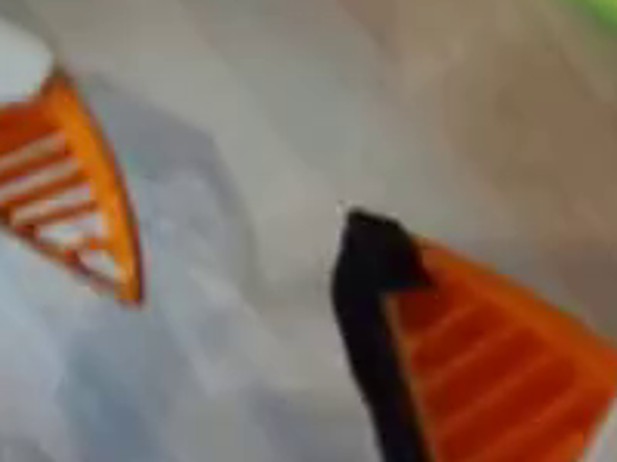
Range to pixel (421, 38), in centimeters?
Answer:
It's about 41.3 centimeters away.
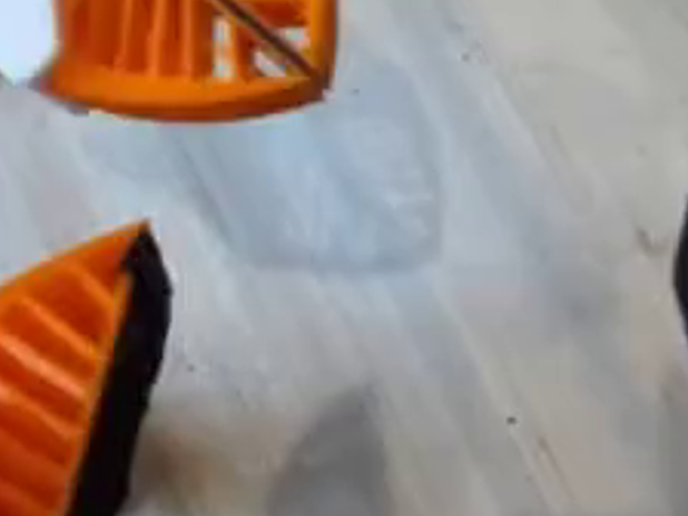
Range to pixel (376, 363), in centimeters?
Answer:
It's about 38.8 centimeters away.
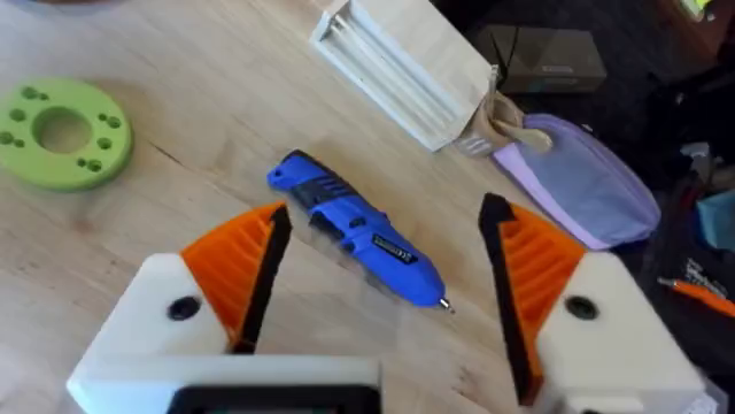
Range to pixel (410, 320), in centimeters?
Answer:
It's about 44.0 centimeters away.
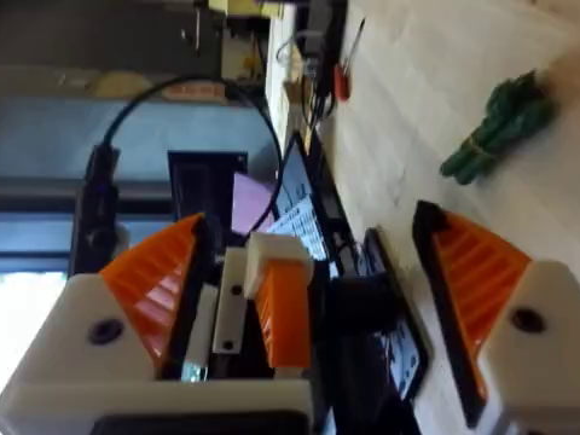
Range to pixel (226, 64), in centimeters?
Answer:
It's about 487.4 centimeters away.
